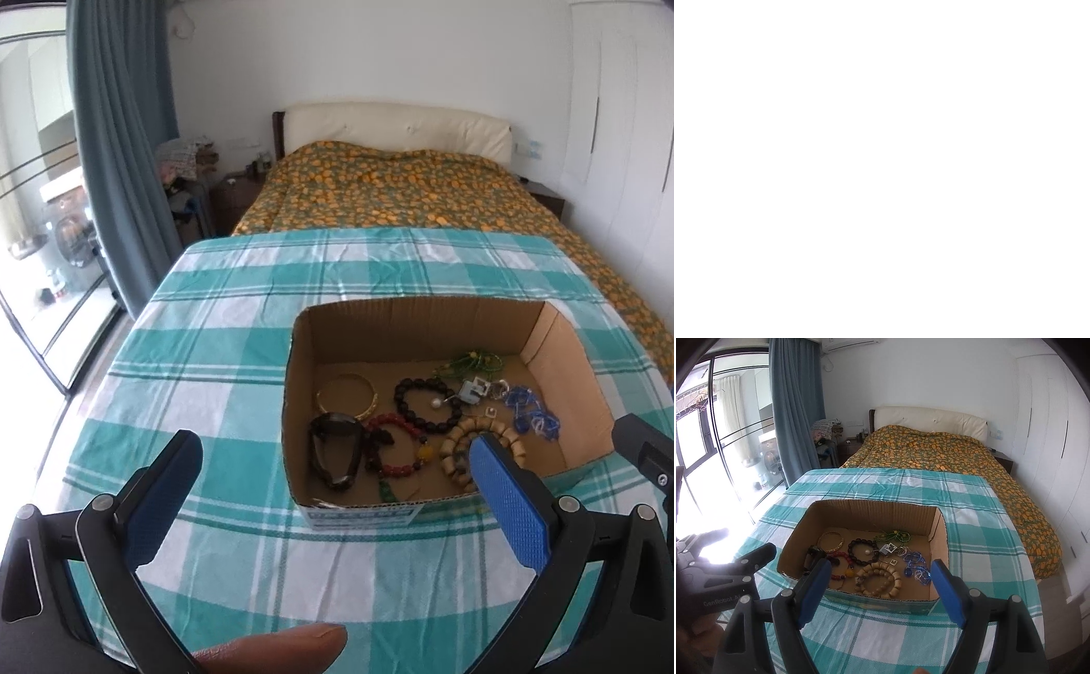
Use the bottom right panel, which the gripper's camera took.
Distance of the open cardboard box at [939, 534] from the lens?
approximately 294 millimetres
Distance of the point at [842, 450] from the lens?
approximately 2260 millimetres
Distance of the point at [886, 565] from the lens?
approximately 302 millimetres
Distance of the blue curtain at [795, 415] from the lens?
approximately 1309 millimetres
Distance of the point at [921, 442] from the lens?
approximately 1735 millimetres
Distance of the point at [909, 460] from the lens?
approximately 1461 millimetres
